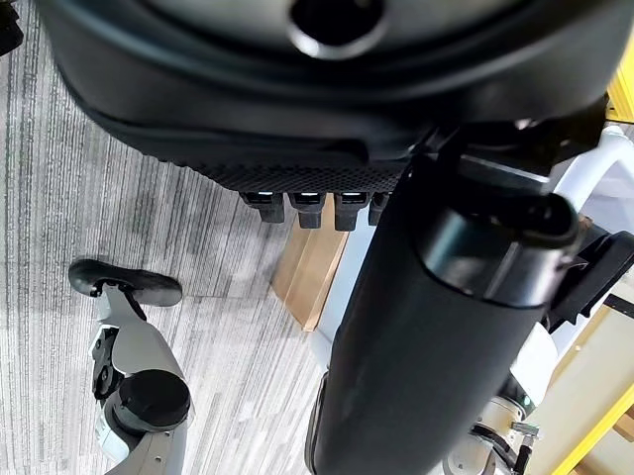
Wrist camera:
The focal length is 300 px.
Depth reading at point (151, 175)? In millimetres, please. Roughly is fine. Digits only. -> 509
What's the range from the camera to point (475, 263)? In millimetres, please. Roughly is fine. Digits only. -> 54
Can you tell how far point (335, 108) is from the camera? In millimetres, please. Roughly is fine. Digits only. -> 49
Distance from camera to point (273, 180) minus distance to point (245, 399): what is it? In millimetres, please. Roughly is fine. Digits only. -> -762
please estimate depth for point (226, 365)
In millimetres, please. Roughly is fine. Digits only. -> 762
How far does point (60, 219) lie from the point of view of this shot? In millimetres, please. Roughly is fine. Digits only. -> 484
